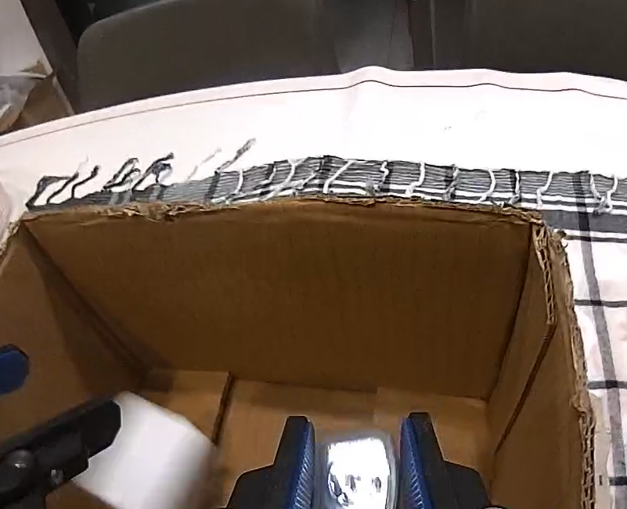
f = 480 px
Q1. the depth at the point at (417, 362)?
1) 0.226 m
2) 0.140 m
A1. 1

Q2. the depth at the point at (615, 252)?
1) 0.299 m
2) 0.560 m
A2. 1

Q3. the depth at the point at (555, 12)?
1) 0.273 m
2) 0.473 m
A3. 2

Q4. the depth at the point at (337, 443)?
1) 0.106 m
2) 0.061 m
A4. 1

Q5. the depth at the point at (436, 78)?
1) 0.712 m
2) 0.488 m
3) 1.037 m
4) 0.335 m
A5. 2

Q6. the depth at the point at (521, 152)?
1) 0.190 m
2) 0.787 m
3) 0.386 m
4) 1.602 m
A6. 3

